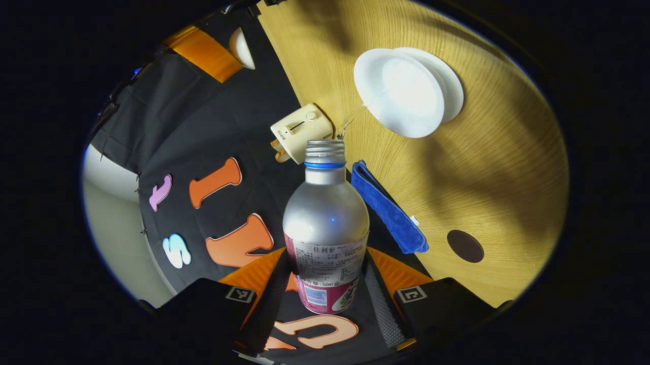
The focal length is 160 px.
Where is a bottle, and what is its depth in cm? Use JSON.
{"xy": [326, 222], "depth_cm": 9.1}
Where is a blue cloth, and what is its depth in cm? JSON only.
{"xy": [409, 237], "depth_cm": 36.2}
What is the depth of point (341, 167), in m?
0.098
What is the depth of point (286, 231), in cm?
10.4
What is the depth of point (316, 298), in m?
0.107
